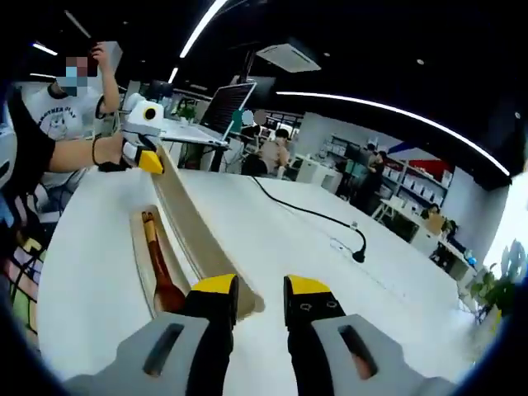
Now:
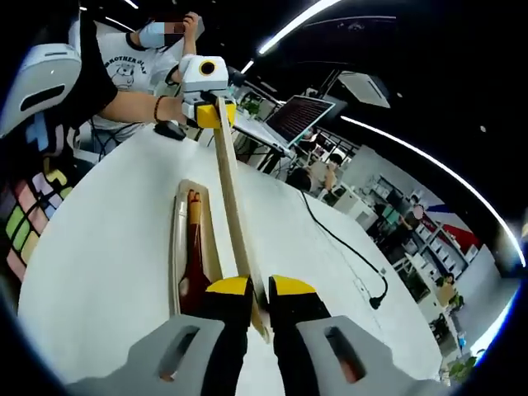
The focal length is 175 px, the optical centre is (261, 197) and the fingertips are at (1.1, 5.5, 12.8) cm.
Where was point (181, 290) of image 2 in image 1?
[155, 302]
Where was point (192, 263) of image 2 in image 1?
[160, 276]
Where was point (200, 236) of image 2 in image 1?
[160, 250]
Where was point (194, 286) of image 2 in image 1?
[165, 294]
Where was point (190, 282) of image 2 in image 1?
[162, 293]
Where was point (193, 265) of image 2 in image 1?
[161, 277]
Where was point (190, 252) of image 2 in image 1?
[155, 267]
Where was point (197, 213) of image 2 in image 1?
[152, 230]
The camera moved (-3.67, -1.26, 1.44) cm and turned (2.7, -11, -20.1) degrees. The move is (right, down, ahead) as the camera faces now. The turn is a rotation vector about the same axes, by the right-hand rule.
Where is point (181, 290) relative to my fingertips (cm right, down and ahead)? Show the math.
Match in image 1: (155, 302)
Lens distortion: large, but it has little effect on this depth
With the camera's turn undone = (155, 302) rotated by (-2.7, 11, 20.1) degrees = (167, 267)
Disparity in y = 267 - 290 = -23 px
Pixels from centre = 267 - 197 = 70 px
Depth = (focal length · move down - pixels from centre · move ahead) / disparity = (175 · (-1.26) - 70 · 1.44) / (-23) = (-220.5 - 100.8) / (-23) = -321.3 / (-23) = 14.0 cm
Right of the camera ≈ -7.9 cm
Down from the camera ≈ 9.1 cm
From the fingertips = (right, down, depth) - fingertips = (-7.9, 9.1, 14.0) - (1.1, 5.5, 12.8) = (-9.0, 3.6, 1.2) cm
Between the fingers? no
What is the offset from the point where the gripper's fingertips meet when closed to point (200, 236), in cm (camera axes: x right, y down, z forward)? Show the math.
Match in image 1: (160, 250)
Lens distortion: too large to triangulate
Depth by eye ≈ 20.1 cm
Right of the camera ≈ -7.6 cm
Down from the camera ≈ 4.7 cm
From the fingertips = (right, down, depth) - fingertips = (-7.6, 4.7, 20.1) - (1.1, 5.5, 12.8) = (-8.7, -0.8, 7.3) cm
Between the fingers? no
